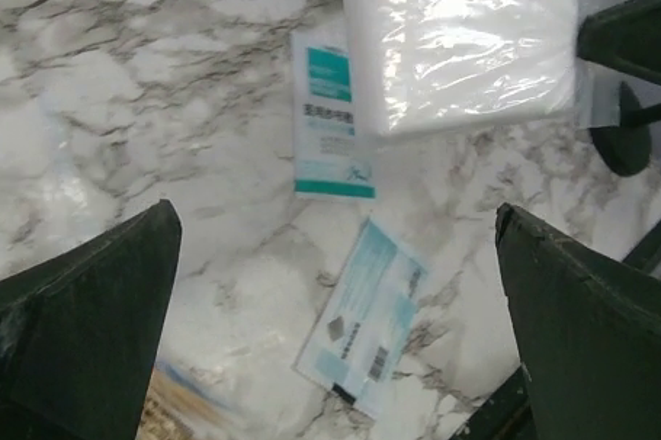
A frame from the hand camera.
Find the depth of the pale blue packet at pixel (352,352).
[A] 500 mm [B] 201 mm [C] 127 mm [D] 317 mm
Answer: D
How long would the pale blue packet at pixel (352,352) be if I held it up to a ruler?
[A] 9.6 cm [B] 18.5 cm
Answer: A
